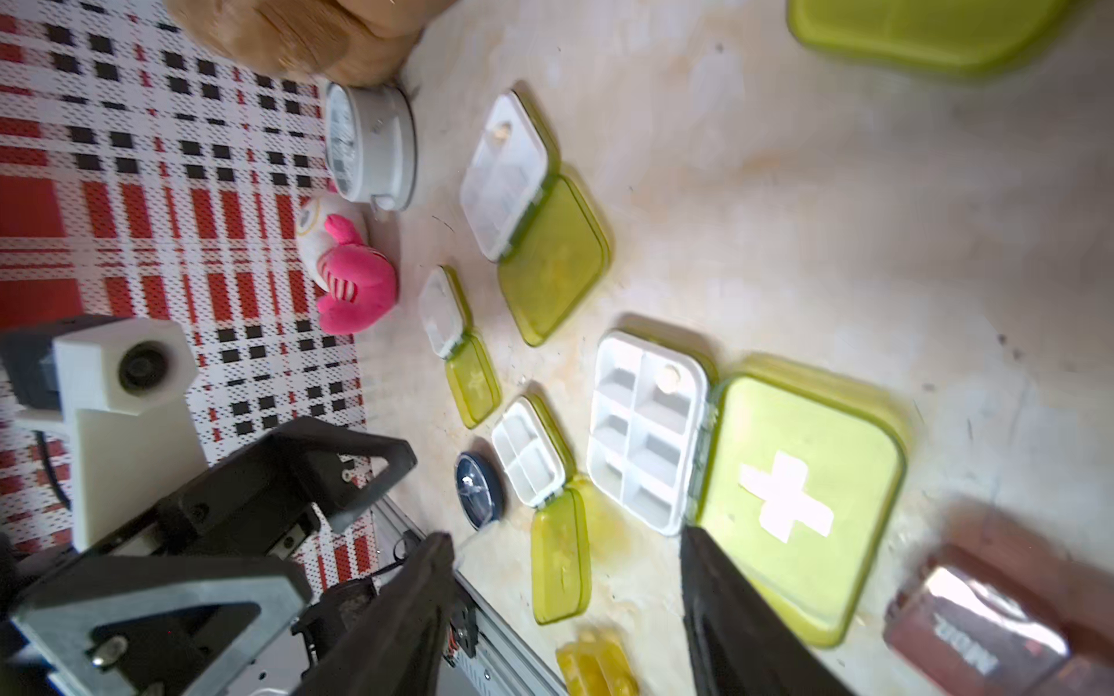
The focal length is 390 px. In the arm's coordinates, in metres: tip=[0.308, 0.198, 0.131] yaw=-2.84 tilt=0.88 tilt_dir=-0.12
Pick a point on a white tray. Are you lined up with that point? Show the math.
White tray: pixel (647, 419)
Going straight down, the gripper lands at: (761, 438)
Offset right in the picture ≈ -0.048 m
Offset up in the picture ≈ -0.001 m
Picture right, in the arm's axes = (cos(yaw), sin(yaw)) = (cos(-2.84), sin(-2.84)) = (-0.955, -0.297)
Picture up, in the arm's axes = (-sin(yaw), cos(yaw)) = (0.297, -0.955)
Move = offset right * picture right + offset up * picture up = -0.048 * (-0.955, -0.297) + (-0.001) * (0.297, -0.955) = (0.046, 0.015) m
Goal = tip + move = (0.308, 0.198) + (0.046, 0.015) = (0.354, 0.213) m
Distance to move = sqrt(0.046^2 + 0.015^2) = 0.048 m
Lined up (within 0.02 m)? 0.048 >= 0.02, so no
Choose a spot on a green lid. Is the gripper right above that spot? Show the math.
Green lid: pixel (554, 264)
Going straight down, the gripper lands at: (761, 438)
Offset right in the picture ≈ -0.136 m
Offset up in the picture ≈ 0.074 m
Picture right, in the arm's axes = (cos(yaw), sin(yaw)) = (cos(-2.84), sin(-2.84)) = (-0.955, -0.297)
Picture up, in the arm's axes = (-sin(yaw), cos(yaw)) = (0.297, -0.955)
Move = offset right * picture right + offset up * picture up = -0.136 * (-0.955, -0.297) + 0.074 * (0.297, -0.955) = (0.152, -0.030) m
Goal = tip + move = (0.308, 0.198) + (0.152, -0.030) = (0.460, 0.168) m
Distance to move = sqrt(0.152^2 + (-0.030)^2) = 0.155 m
Lined up (within 0.02 m)? 0.155 >= 0.02, so no
